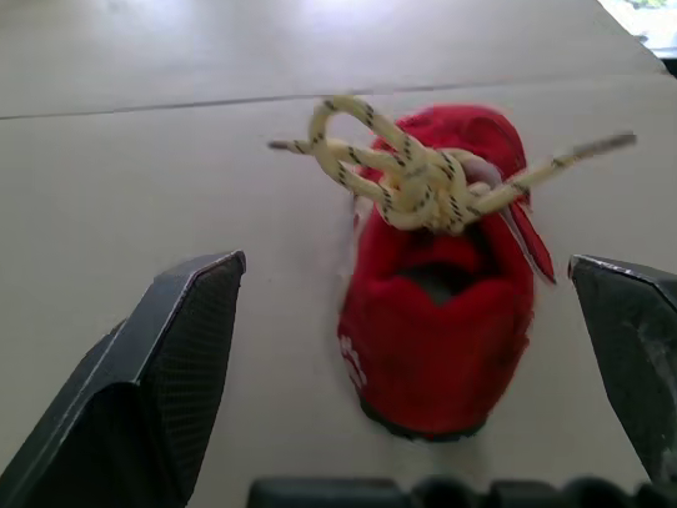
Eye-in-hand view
Q: Does this frame include the red shoe?
A: Yes.
Q: ok so the spot at [217, 305] and the spot at [367, 391], which one is further away from the camera in this shot
A: The spot at [367, 391] is further.
